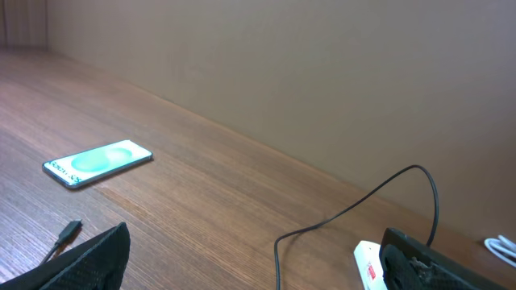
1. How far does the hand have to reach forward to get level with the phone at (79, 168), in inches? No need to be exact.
10 in
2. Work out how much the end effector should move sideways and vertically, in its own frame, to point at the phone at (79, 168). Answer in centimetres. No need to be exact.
left by 25 cm, down by 12 cm
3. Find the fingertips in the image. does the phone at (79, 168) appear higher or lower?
higher
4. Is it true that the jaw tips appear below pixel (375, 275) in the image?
no
